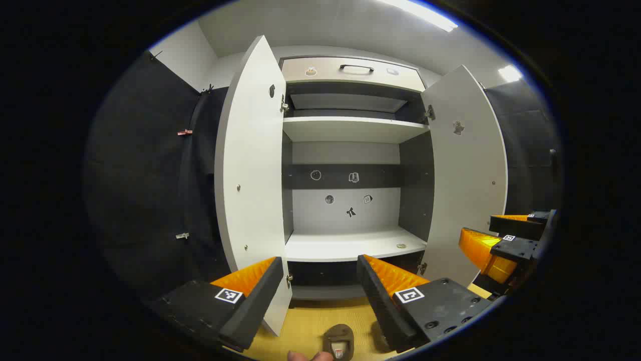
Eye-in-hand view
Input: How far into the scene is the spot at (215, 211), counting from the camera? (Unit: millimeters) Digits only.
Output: 834
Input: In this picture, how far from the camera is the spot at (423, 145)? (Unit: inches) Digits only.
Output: 18.7
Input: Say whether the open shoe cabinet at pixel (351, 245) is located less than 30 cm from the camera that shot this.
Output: no
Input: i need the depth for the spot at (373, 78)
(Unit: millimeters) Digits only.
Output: 428
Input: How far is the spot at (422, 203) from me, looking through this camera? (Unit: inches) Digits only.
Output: 19.2
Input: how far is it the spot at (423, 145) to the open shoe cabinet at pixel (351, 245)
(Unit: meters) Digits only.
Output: 0.476
